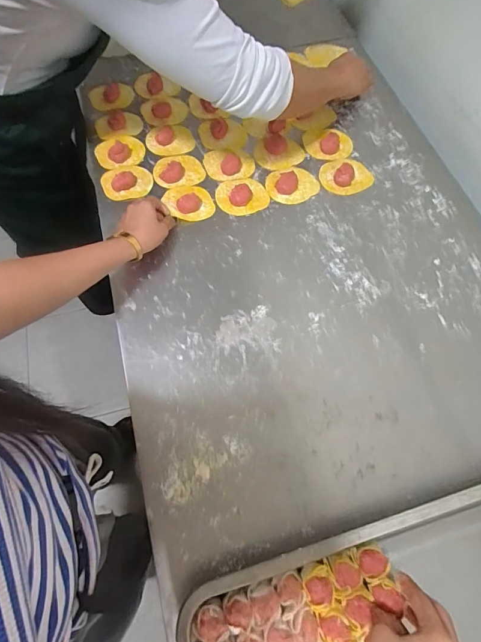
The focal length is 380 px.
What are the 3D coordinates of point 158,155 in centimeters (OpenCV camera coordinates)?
(-15.0, -30.0, 64.3)

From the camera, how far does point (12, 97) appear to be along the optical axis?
0.48m

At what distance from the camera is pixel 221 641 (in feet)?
1.35

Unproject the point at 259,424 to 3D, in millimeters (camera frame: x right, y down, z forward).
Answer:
(21, 130, 510)

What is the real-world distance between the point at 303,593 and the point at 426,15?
102.2 cm

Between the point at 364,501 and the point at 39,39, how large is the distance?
692 mm

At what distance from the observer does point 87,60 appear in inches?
18.89

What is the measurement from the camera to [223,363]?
531mm

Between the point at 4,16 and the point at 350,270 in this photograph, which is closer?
the point at 4,16

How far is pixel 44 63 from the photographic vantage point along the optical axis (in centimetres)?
46.1

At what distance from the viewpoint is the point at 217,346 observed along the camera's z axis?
0.54 m

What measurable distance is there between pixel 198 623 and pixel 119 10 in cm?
66.4

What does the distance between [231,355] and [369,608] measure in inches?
11.57

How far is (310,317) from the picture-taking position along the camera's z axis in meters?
0.56

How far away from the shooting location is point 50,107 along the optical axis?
53.8cm

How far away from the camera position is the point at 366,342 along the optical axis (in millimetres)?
563

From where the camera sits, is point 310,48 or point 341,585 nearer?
point 341,585

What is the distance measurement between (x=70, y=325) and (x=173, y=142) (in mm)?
899

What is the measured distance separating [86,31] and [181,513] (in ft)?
1.98

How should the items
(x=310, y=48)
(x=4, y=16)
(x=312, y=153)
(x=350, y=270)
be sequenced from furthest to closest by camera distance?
(x=310, y=48), (x=312, y=153), (x=350, y=270), (x=4, y=16)

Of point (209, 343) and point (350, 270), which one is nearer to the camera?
point (209, 343)

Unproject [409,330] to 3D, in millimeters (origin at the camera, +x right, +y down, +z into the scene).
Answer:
(234, 9, 573)

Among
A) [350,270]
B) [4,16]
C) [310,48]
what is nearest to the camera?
[4,16]
